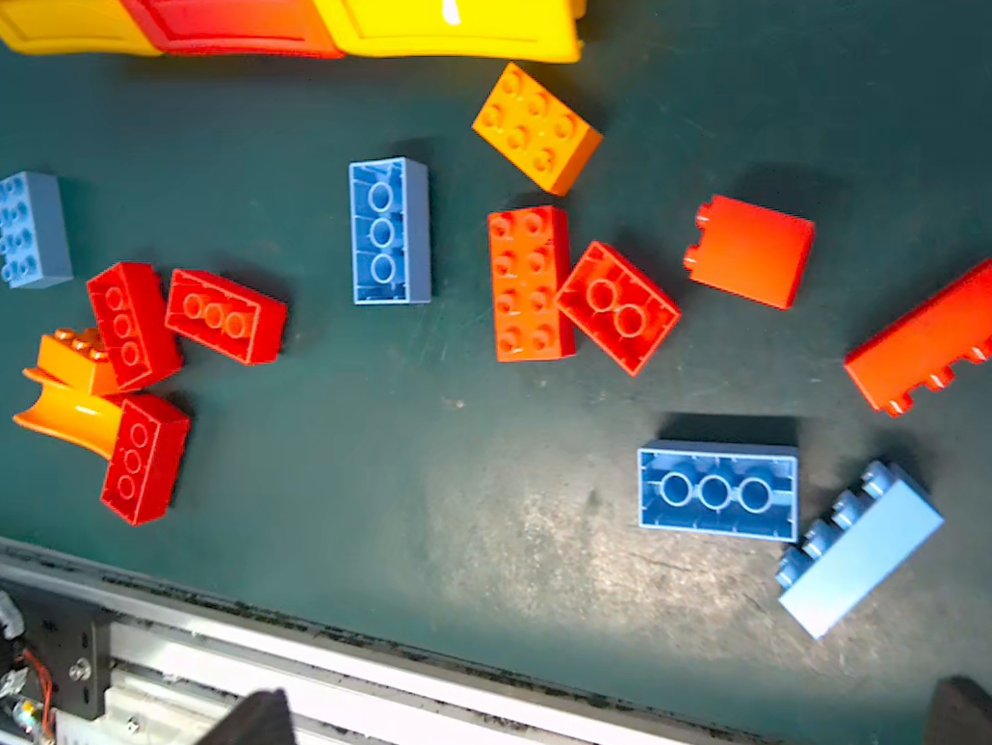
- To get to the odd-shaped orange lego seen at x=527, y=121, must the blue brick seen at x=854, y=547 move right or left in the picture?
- left
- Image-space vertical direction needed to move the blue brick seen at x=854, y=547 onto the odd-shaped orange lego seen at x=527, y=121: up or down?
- up
